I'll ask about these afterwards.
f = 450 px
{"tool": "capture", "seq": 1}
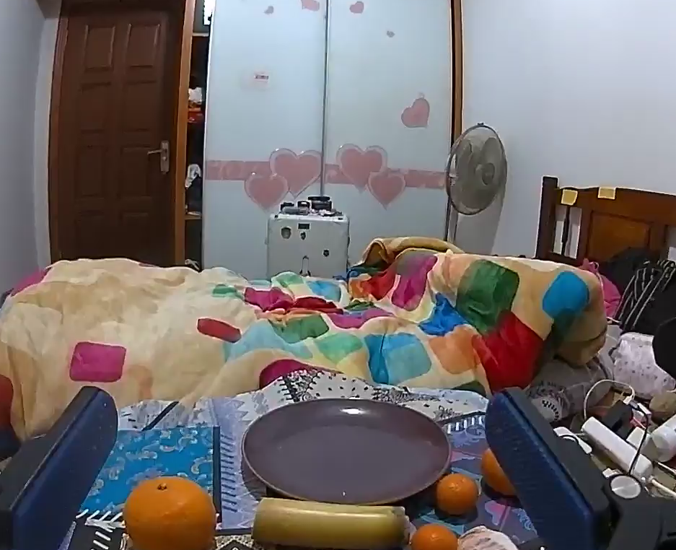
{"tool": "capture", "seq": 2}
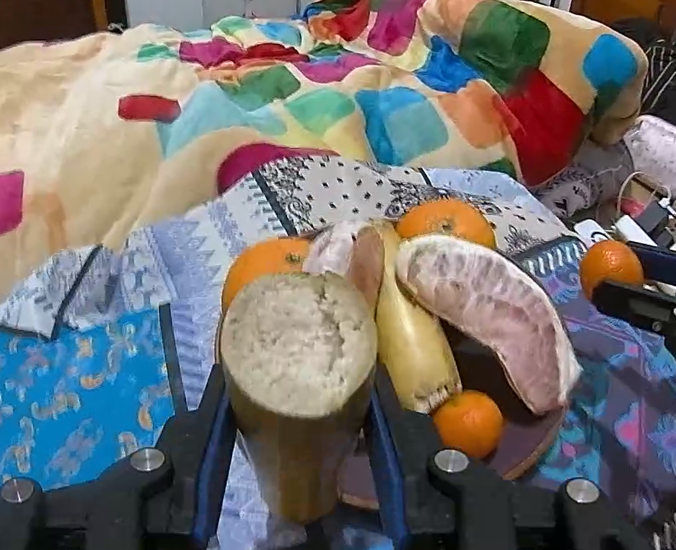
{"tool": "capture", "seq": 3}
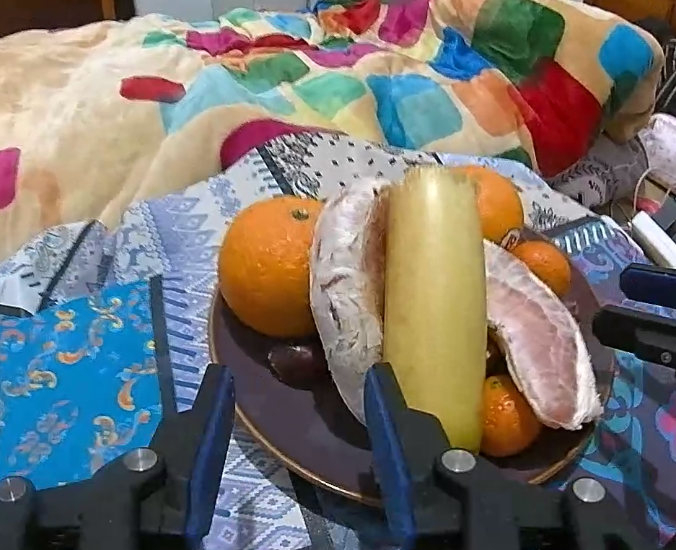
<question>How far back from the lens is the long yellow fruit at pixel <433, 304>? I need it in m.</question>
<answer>0.14 metres</answer>
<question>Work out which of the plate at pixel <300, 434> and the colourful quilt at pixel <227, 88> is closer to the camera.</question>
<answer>The plate</answer>
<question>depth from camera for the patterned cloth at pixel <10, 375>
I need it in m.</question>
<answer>0.18 metres</answer>
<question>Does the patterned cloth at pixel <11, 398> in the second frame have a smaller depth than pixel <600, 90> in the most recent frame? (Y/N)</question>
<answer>Y</answer>
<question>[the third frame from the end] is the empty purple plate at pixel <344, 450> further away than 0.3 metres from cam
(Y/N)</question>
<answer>Y</answer>
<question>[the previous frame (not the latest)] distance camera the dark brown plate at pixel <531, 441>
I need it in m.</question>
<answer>0.19 metres</answer>
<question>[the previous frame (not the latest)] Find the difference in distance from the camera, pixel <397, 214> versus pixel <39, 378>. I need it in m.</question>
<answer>0.18 metres</answer>
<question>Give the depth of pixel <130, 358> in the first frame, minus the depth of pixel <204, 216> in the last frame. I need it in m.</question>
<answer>0.28 metres</answer>
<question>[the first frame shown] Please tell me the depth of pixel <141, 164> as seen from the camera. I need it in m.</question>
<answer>2.51 metres</answer>
